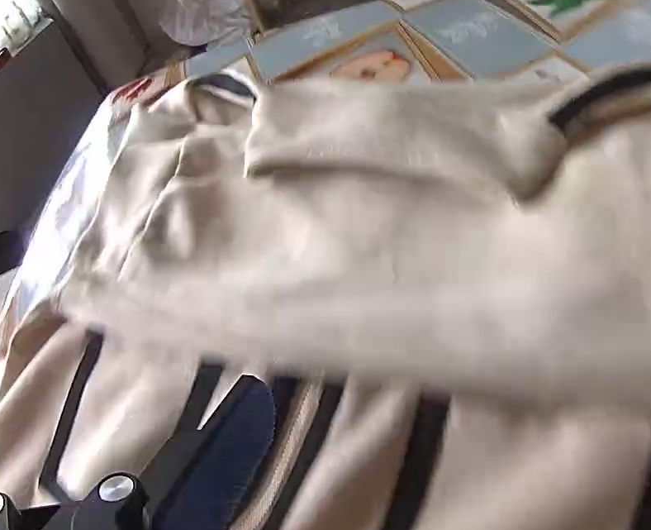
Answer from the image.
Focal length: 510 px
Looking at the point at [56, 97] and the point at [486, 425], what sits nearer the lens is the point at [486, 425].
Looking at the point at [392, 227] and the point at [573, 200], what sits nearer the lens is the point at [573, 200].
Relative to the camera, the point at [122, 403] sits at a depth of ten inches.
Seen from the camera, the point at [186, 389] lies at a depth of ten inches.
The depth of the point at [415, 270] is nine inches.
